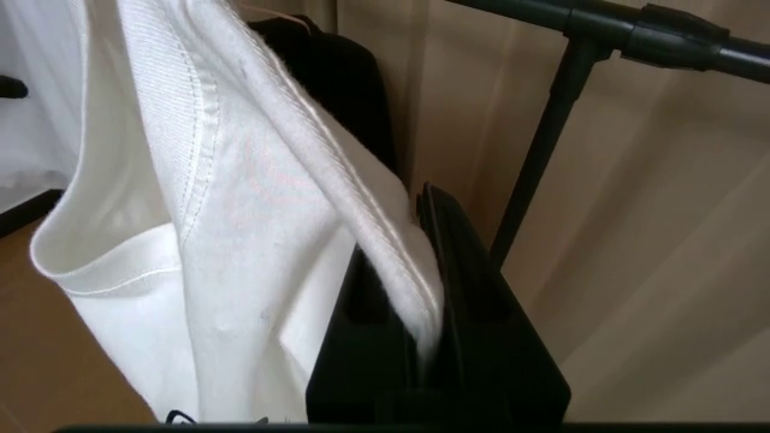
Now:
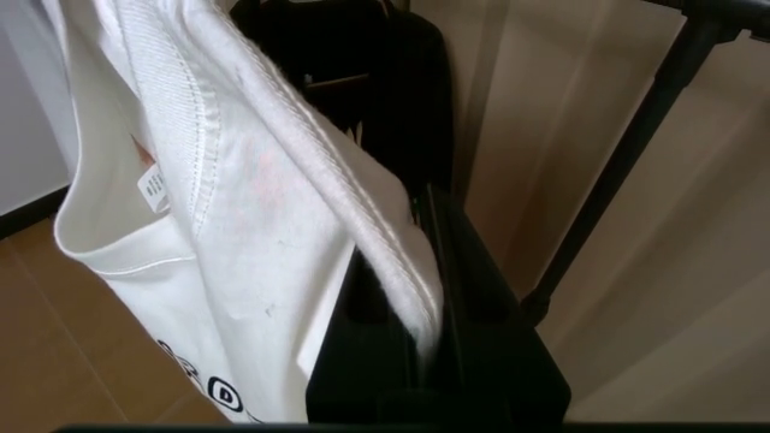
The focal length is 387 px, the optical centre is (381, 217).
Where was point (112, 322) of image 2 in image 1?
[43, 370]
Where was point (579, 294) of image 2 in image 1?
[522, 289]
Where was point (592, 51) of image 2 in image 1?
[508, 63]
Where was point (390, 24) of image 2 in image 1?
[317, 44]
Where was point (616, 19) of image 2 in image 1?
[526, 34]
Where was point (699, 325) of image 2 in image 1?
[627, 307]
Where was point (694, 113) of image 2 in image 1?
[601, 117]
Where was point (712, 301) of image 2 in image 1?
[635, 284]
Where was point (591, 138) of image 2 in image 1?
[516, 144]
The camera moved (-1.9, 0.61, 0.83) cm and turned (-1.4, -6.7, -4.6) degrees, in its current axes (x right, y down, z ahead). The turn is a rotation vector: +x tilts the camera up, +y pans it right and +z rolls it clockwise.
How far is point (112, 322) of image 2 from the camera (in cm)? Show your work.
Same point in image 1: (43, 370)
Lens distortion: small
Corrected for the turn = (43, 370) rotated by (1.4, 6.7, 4.6) degrees = (109, 323)
Disparity in x = 109 - 112 = -3 px, too small to triangulate
Depth ≈ 112.5 cm
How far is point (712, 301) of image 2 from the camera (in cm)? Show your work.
Same point in image 1: (635, 284)
Lens distortion: too large to triangulate
Depth ≈ 59.0 cm
